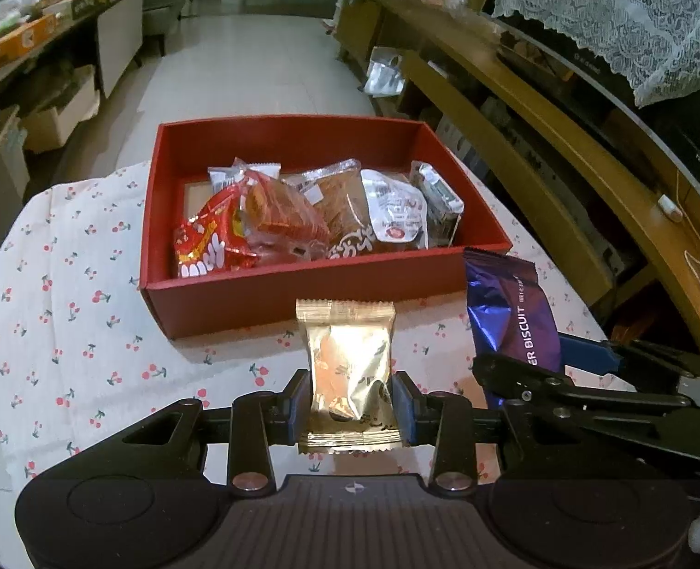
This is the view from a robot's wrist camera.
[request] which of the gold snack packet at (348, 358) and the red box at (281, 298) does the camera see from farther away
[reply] red box
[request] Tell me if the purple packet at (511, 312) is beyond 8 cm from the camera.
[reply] Yes.
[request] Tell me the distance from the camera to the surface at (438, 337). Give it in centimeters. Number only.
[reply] 28.6
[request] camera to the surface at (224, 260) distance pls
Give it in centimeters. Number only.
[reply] 23.1
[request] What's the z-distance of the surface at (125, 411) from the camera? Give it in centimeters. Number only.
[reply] 18.9
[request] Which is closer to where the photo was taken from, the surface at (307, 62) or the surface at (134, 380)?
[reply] surface at (134, 380)
